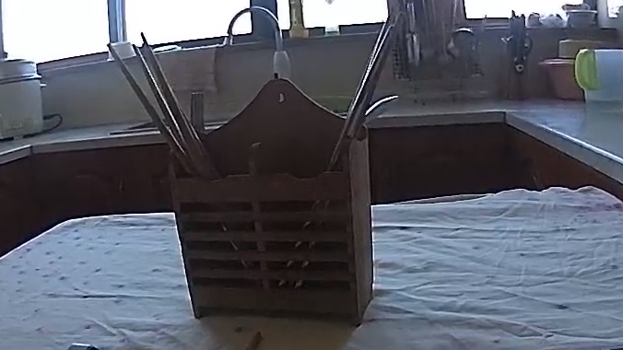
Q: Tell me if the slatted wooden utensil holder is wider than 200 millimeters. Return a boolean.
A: false
